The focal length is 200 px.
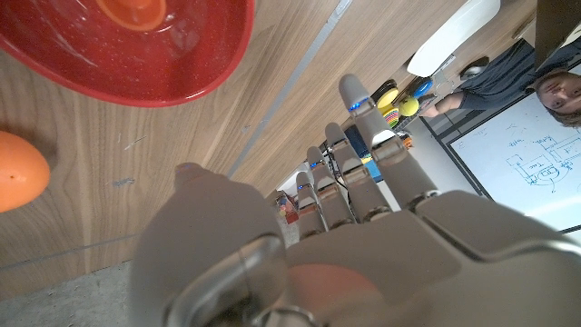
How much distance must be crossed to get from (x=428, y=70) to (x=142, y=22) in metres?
0.710

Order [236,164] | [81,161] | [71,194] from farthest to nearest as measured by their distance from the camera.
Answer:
1. [236,164]
2. [71,194]
3. [81,161]

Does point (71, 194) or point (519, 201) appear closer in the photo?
point (71, 194)

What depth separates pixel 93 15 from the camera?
16.5 cm

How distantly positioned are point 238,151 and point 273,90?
15.4 cm

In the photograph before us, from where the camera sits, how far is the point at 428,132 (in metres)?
1.882

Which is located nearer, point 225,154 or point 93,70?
point 93,70

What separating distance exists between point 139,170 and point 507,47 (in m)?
1.343

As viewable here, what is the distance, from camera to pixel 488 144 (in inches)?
56.99

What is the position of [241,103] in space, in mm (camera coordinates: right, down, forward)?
(-80, -104, 324)

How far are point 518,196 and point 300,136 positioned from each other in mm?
1765

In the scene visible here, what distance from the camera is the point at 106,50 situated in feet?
0.587

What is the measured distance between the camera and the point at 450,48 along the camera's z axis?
0.566 m

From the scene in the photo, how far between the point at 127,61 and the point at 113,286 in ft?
2.378

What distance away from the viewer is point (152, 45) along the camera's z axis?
0.199 m

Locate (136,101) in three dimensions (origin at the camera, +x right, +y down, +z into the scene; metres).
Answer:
(-0.147, -0.063, 0.190)

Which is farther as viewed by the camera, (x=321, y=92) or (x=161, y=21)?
(x=321, y=92)

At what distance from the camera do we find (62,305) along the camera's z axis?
0.552 metres

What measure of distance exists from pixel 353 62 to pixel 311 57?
0.333 ft

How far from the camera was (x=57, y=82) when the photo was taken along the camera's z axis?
0.148 meters

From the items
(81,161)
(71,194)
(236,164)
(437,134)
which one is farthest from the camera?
(437,134)

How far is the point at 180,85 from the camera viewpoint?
207mm

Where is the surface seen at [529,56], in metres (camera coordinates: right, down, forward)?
(1.156, -0.521, 0.977)
